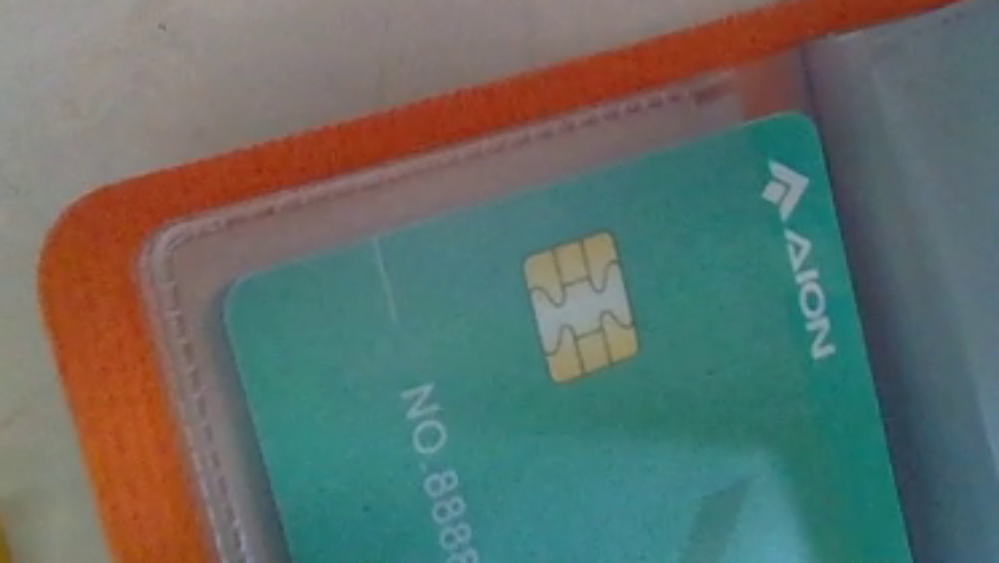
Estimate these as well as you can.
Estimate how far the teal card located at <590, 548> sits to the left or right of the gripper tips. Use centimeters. 0.5 cm to the right.
